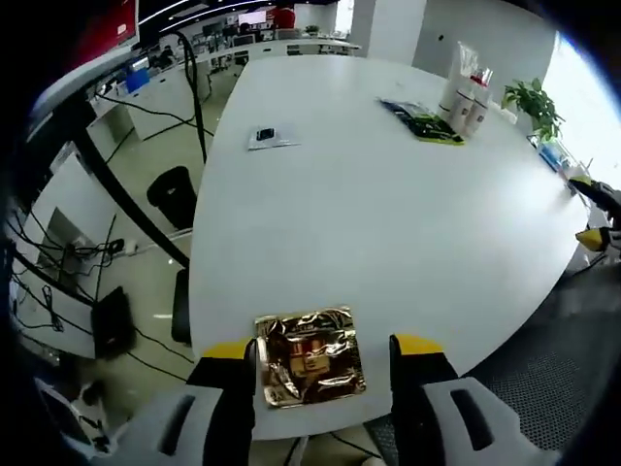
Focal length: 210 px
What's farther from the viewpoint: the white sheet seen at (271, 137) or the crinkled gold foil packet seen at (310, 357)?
The white sheet.

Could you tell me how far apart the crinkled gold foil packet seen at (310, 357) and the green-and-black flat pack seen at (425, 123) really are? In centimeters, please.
My estimate is 35.9 centimeters.

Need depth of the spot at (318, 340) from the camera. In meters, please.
It's about 0.109 meters away.

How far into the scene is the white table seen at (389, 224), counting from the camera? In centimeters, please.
Roughly 15.4 centimeters.

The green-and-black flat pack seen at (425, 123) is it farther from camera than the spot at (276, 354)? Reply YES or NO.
YES

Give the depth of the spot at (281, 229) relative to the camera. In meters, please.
Roughly 0.146 meters.

